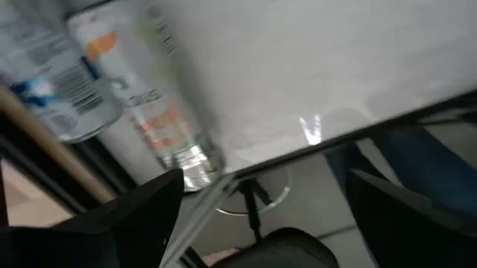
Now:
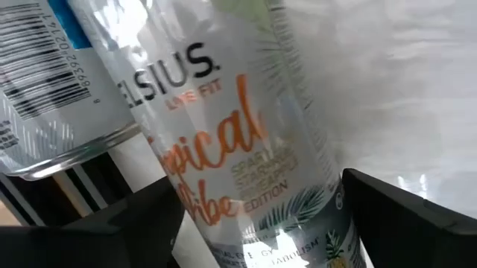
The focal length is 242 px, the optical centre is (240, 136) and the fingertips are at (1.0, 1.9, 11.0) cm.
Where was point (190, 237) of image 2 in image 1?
[145, 159]
